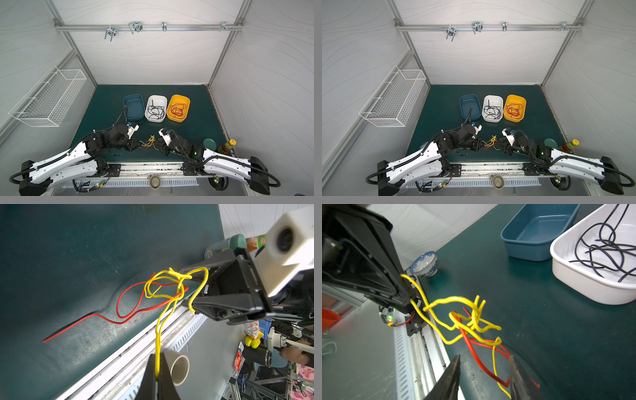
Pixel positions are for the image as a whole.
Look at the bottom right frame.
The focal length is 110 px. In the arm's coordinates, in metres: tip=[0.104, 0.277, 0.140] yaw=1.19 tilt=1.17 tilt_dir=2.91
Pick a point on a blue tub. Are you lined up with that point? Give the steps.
Blue tub: at (525, 249)
Going straight down, the gripper lands at: (508, 377)
Offset right in the image ≈ 0.091 m
Offset up in the image ≈ 0.252 m
Image right, in the arm's axes = (cos(yaw), sin(yaw)) = (cos(1.19), sin(1.19)) = (0.372, 0.928)
Image up, in the arm's axes = (-sin(yaw), cos(yaw)) = (-0.928, 0.372)
Move = offset right × image right + offset up × image up = 0.091 × (0.372, 0.928) + 0.252 × (-0.928, 0.372) = (-0.200, 0.178) m
Goal = tip + move = (0.104, 0.277) + (-0.200, 0.178) = (-0.096, 0.455) m
Length of the move = √((-0.200)² + 0.178²) = 0.268 m
Lined up (within 0.02 m)? 0.268 ≥ 0.02, so no
